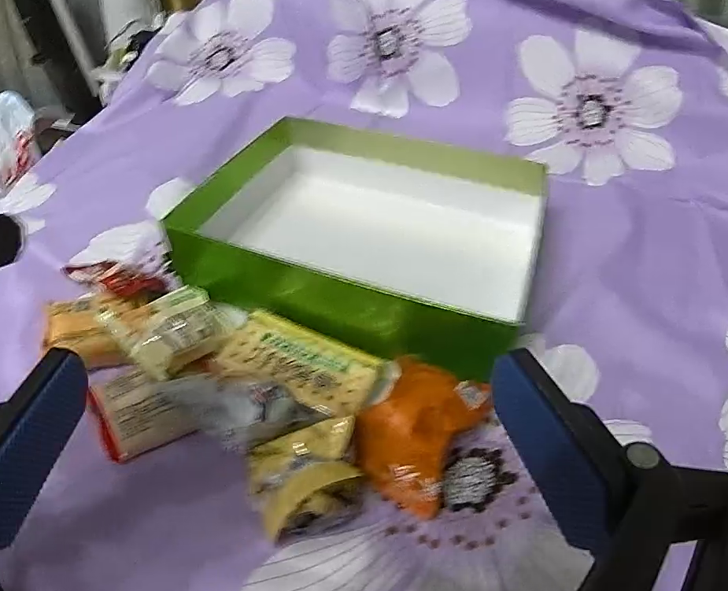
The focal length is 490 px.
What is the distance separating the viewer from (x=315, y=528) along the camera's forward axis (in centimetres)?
25.1

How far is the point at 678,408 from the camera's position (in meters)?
0.30

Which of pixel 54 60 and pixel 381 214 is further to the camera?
pixel 54 60

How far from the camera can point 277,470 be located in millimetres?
236

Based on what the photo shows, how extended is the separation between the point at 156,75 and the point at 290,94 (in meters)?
0.21

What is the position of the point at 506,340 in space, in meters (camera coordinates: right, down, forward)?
(0.085, 0.029, 0.282)

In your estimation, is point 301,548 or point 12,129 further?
point 12,129

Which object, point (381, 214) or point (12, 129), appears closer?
point (381, 214)

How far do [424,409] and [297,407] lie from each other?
0.08m

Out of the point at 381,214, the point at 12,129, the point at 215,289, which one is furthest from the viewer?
the point at 12,129

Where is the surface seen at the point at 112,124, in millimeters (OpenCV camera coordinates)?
(-360, -239, 596)

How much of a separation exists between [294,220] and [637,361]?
33.1 centimetres

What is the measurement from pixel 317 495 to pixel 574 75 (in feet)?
1.87

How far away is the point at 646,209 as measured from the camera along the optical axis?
0.45 metres

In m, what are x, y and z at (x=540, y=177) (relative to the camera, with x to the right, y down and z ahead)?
(0.162, -0.100, 0.407)

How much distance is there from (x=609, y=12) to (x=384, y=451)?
1.809ft

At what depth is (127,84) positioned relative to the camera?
651 millimetres

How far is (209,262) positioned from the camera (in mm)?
347

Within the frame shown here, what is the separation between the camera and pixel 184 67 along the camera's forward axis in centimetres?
68.0

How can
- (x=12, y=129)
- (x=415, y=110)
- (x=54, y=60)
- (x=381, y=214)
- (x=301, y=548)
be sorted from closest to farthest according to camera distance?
(x=301, y=548)
(x=381, y=214)
(x=415, y=110)
(x=12, y=129)
(x=54, y=60)

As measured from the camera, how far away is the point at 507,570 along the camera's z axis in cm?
23.2

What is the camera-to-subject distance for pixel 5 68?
4.972 feet

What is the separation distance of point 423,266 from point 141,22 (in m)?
1.12
